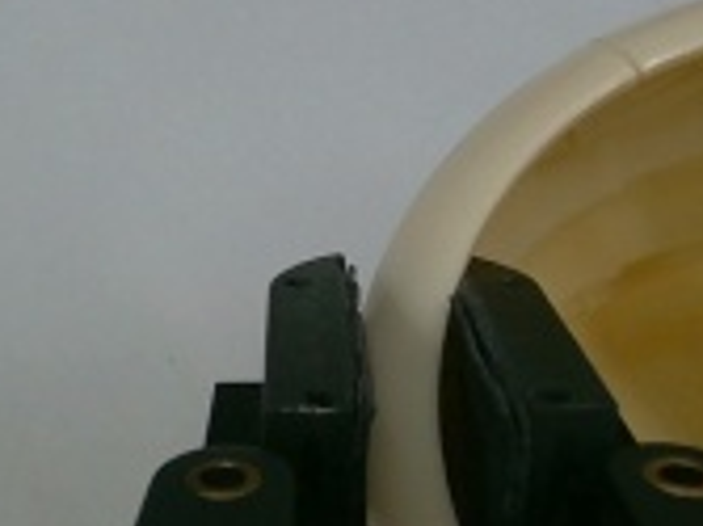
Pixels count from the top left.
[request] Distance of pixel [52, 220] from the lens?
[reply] 0.23 m or so.
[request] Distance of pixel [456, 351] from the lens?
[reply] 0.09 m or so.
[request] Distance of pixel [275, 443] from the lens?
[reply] 0.08 m or so.
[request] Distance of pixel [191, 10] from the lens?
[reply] 0.27 m or so.
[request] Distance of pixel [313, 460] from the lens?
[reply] 0.08 m or so.
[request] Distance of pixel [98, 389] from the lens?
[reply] 0.21 m or so.
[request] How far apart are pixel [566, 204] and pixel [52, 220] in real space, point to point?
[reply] Close to 0.14 m.
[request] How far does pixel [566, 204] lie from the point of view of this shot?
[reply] The camera is 0.15 m from pixel [566, 204].
